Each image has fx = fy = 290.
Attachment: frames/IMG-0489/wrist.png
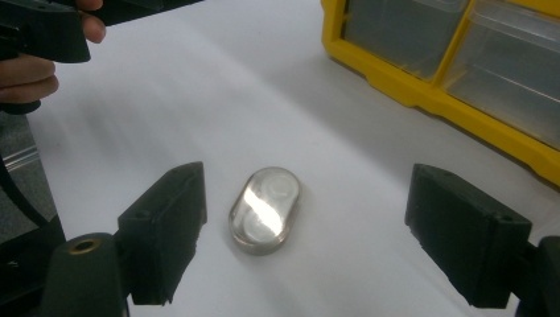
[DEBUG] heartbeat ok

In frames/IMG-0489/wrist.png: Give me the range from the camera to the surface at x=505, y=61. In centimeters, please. ~21.6 cm
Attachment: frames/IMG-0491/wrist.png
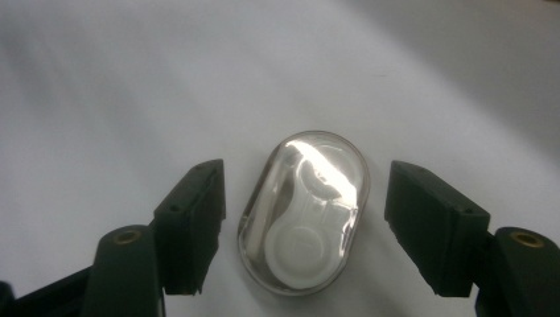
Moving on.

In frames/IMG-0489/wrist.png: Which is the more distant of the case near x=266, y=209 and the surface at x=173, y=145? the surface at x=173, y=145
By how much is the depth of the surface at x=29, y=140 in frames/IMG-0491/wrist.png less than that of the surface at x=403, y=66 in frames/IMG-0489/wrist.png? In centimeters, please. 13.9 cm
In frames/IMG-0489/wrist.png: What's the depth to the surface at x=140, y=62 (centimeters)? ~33.8 cm
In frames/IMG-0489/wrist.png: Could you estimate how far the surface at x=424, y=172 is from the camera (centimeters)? ~9.0 cm
